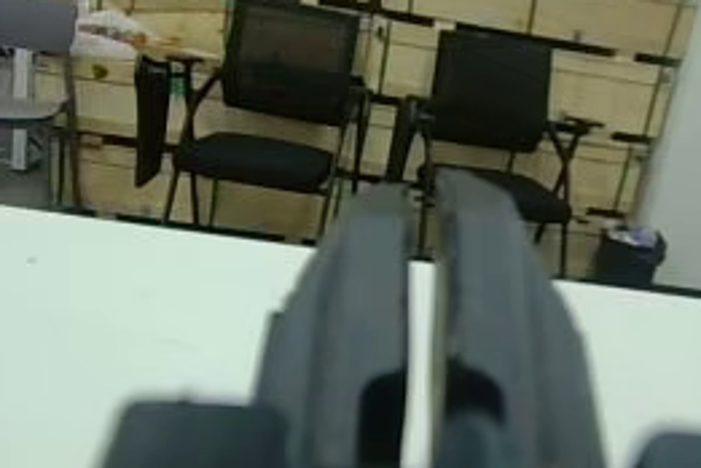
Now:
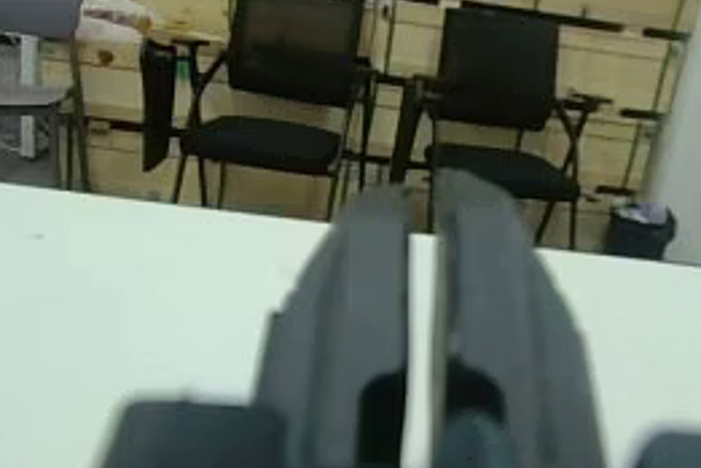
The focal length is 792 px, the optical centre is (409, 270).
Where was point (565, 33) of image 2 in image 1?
[558, 57]
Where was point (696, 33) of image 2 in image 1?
[688, 59]
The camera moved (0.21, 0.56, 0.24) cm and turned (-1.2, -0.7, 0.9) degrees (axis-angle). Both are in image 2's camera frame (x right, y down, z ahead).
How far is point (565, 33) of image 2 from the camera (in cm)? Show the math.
In image 1: (558, 57)
Lens distortion: small
Corrected for the turn = (558, 57) rotated by (1.2, 0.7, -0.9) degrees = (565, 36)
Disparity in y = 36 - 33 = 3 px, too small to triangulate
Depth by eye ~ 275.3 cm
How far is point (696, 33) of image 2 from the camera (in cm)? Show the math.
In image 1: (688, 59)
Lens distortion: small
Corrected for the turn = (688, 59) rotated by (1.2, 0.7, -0.9) degrees = (697, 36)
Disparity in y = 36 - 33 = 3 px, too small to triangulate
Depth by eye ~ 266.5 cm
